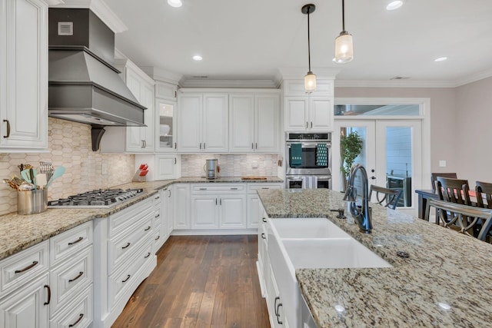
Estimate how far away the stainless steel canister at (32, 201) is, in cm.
166.6
